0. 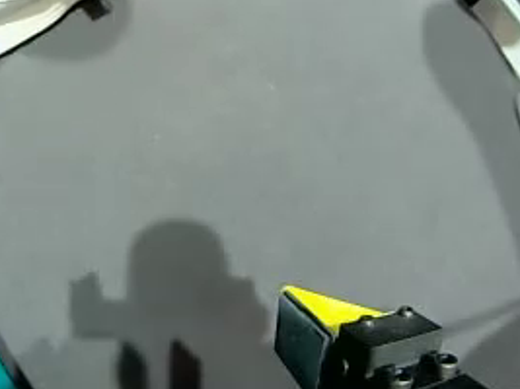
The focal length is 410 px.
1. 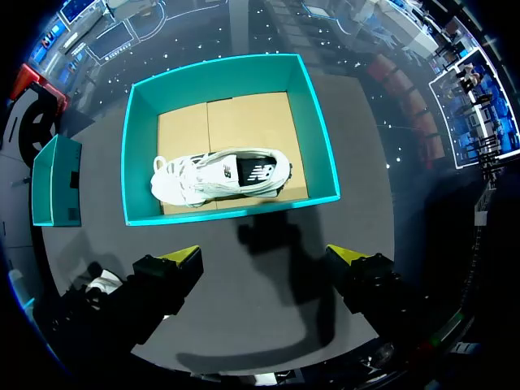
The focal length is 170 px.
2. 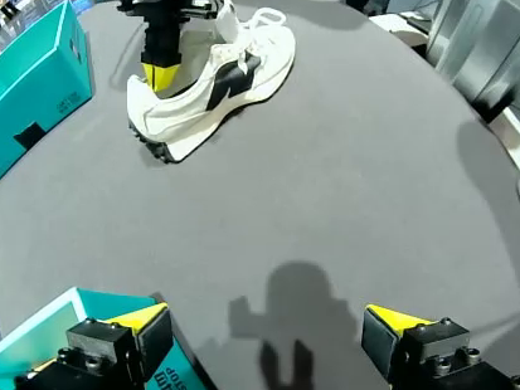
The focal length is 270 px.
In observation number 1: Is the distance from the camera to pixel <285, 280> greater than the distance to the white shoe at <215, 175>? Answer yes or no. yes
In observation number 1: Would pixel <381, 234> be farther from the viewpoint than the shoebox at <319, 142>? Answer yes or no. yes
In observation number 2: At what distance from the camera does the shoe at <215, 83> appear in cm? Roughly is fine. 31
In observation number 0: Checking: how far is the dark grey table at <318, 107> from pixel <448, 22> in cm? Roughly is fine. 23
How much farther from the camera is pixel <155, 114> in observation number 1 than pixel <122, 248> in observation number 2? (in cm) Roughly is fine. 6
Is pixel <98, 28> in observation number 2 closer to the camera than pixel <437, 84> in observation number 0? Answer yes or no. no
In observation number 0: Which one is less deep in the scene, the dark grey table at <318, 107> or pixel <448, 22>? dark grey table at <318, 107>
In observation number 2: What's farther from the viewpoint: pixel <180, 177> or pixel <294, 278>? pixel <180, 177>
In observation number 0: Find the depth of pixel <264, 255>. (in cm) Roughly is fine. 31
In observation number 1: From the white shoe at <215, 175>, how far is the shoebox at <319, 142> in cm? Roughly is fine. 19
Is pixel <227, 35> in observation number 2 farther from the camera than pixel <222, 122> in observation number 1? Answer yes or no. no
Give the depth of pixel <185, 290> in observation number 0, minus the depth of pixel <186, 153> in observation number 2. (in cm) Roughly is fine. -6
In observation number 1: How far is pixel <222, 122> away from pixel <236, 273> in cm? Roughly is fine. 36
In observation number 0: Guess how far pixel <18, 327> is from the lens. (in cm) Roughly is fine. 25
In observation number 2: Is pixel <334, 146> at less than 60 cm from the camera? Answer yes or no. yes
